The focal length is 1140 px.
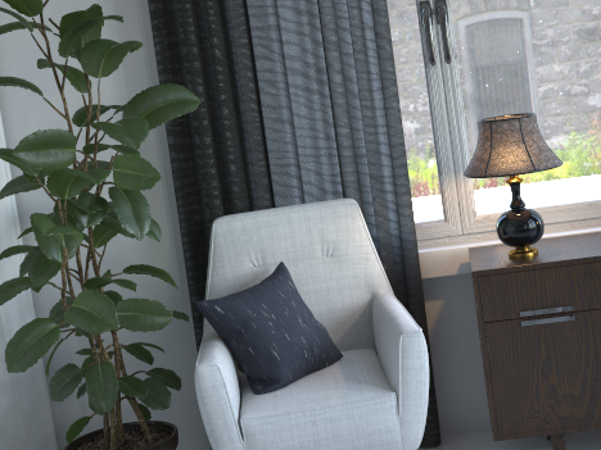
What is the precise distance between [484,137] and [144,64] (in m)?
1.14

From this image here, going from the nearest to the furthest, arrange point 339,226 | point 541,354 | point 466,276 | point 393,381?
point 393,381 → point 541,354 → point 339,226 → point 466,276

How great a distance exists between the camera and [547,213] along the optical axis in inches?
138

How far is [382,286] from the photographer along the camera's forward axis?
3343 mm

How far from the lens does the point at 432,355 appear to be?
11.9ft

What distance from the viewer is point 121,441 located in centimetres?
328

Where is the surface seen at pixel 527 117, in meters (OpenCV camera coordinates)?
(0.62, -0.29, 3.06)

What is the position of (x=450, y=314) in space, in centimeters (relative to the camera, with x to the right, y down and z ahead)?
(47, 28, 359)

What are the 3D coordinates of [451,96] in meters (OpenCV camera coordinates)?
(0.47, -0.40, 3.48)

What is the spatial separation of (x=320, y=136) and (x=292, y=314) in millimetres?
593

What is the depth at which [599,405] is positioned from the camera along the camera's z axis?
121 inches

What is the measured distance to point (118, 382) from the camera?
3.13 m

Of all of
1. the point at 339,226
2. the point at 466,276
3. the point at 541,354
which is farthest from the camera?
the point at 466,276

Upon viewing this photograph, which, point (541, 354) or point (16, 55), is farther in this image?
point (16, 55)

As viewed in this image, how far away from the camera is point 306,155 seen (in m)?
3.43

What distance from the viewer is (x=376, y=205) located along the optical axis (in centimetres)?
343

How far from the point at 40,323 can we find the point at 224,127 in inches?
33.2

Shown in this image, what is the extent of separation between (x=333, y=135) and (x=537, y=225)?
68 cm

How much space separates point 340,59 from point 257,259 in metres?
0.64

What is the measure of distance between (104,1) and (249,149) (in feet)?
2.16

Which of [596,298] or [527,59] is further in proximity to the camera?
[527,59]

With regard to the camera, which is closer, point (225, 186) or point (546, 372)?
point (546, 372)

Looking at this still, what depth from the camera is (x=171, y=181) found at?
11.9 ft
